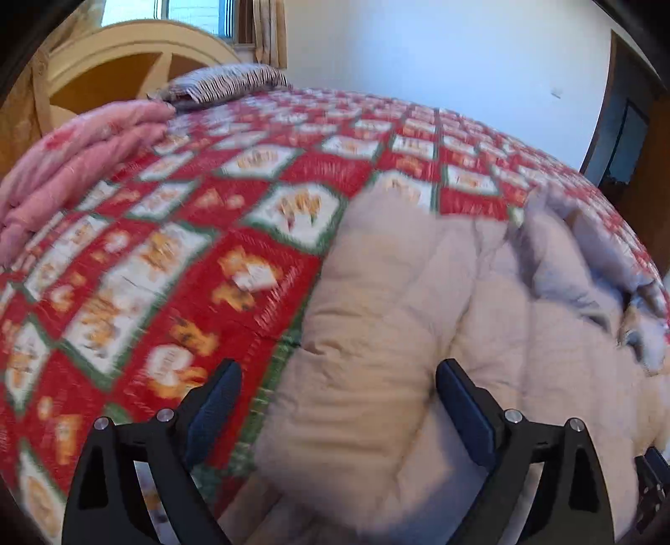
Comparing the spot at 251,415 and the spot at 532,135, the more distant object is the spot at 532,135.
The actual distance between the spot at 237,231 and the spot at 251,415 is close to 6.0 inches.
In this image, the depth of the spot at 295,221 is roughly 8.7 inches.
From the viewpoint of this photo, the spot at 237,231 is 8.1 inches away.
